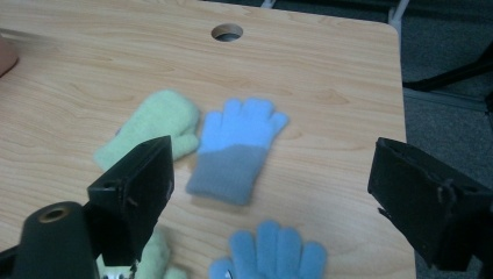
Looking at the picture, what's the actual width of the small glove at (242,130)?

Approx. 7.1 cm

